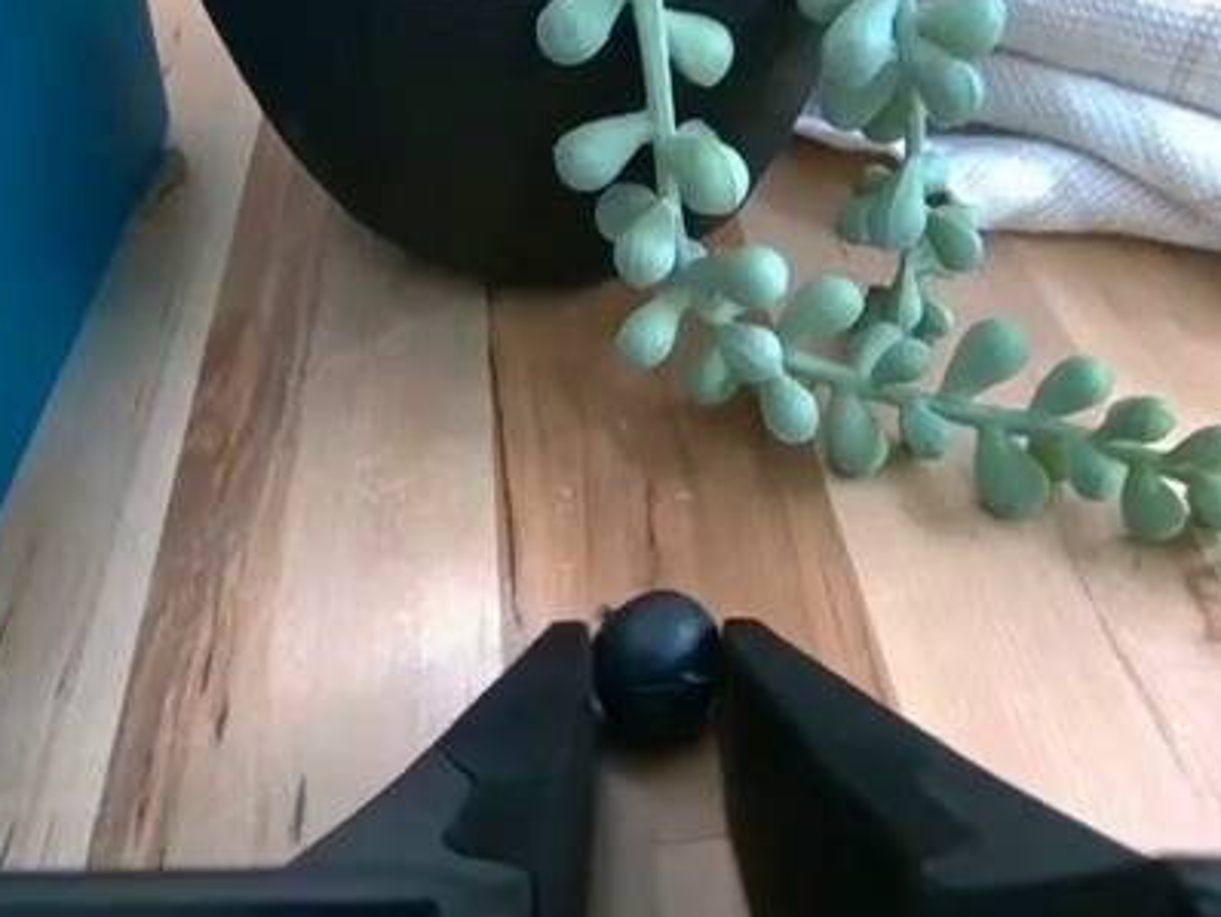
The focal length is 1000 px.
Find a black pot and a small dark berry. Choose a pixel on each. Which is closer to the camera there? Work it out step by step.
Black pot: at (434, 124), depth: about 12.7 cm
Small dark berry: at (651, 642), depth: about 10.3 cm
Comparison: 10.3 < 12.7
Closer: small dark berry
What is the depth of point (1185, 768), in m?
0.106
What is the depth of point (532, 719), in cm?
8.0
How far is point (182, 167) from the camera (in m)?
0.188
